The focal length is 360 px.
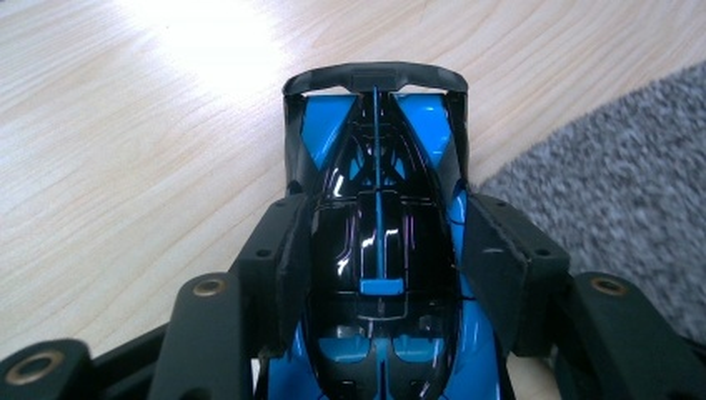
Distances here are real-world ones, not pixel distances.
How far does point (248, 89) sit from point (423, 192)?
0.123 meters

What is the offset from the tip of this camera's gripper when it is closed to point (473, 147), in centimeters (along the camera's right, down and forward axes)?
(4.3, -3.1, 4.5)

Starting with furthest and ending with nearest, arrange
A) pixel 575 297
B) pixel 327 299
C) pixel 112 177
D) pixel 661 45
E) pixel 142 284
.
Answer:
pixel 661 45 → pixel 112 177 → pixel 142 284 → pixel 327 299 → pixel 575 297

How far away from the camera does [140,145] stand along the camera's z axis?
166mm

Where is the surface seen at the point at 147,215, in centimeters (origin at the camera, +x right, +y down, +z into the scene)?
(-8.4, 0.6, 14.7)

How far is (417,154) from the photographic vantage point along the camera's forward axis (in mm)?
104

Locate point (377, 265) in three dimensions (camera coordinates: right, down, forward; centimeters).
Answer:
(0.6, 1.6, 8.8)

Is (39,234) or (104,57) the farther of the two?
(104,57)

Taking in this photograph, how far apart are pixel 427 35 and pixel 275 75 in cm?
8.6

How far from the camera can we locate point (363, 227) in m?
0.092

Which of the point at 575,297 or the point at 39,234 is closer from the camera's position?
the point at 575,297

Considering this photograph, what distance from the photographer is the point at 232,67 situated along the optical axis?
7.50 inches

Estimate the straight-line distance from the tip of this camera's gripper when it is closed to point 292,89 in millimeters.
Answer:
55

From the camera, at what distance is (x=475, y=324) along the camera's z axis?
3.35 inches

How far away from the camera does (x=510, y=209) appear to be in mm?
86

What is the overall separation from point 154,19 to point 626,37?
268 mm

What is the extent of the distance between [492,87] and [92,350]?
19.7 cm

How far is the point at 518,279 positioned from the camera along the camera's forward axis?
0.069 meters

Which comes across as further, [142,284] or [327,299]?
[142,284]

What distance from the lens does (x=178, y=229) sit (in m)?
0.144

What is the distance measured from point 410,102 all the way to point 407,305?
0.215 ft

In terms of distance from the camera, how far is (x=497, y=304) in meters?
0.077

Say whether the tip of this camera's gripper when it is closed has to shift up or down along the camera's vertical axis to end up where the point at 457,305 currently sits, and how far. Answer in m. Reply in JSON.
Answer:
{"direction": "down", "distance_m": 0.018}

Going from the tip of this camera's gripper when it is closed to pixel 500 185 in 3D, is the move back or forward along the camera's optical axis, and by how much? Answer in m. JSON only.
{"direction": "forward", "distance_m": 0.031}

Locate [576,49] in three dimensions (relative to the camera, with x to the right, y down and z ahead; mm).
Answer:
(118, -80, 189)

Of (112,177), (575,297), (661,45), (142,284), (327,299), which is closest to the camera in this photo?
(575,297)

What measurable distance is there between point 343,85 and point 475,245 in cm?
6.7
